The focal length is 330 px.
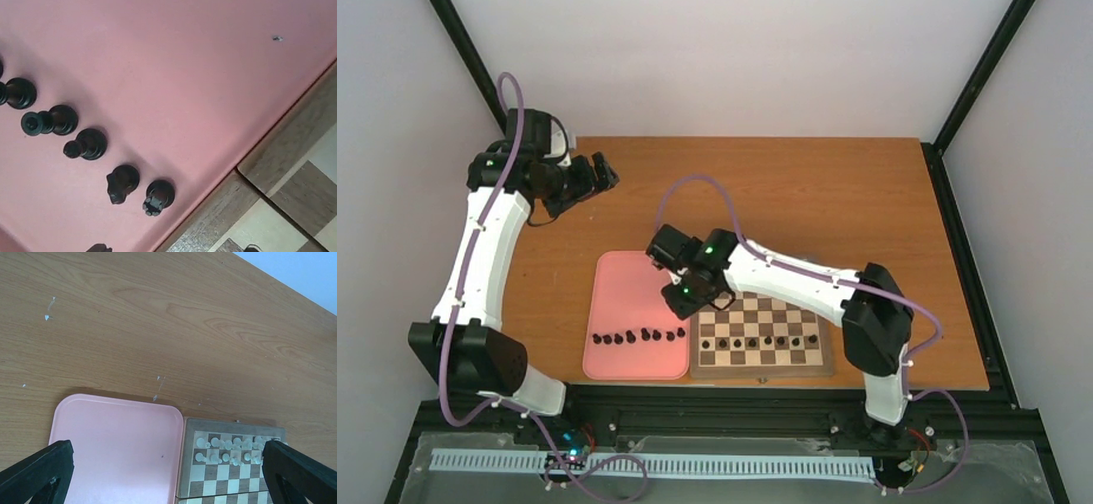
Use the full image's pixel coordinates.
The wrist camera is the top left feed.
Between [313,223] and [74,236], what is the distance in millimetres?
146

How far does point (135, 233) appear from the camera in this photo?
20.2 cm

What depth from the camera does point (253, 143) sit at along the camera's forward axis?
0.576 feet

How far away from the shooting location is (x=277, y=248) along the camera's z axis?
0.549ft

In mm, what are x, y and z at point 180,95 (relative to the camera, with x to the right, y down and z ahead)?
(7, -18, 191)

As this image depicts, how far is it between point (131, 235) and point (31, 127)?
9.0 cm

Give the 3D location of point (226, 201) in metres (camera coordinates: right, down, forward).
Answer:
(0.031, 0.040, 0.170)

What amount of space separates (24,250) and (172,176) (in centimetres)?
11.3

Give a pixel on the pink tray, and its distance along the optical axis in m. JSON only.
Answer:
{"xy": [181, 50], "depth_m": 0.189}

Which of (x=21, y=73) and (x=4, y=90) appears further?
(x=21, y=73)

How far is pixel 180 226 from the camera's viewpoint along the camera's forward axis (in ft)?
0.59

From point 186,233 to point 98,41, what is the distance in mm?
121

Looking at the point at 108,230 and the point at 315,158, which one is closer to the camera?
the point at 315,158

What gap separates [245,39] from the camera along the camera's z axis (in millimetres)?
183

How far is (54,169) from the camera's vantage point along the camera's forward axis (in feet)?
0.68

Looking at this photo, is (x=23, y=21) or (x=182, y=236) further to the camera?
(x=23, y=21)

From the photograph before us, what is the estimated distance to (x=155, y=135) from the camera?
19.6 cm

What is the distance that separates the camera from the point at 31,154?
20.8cm
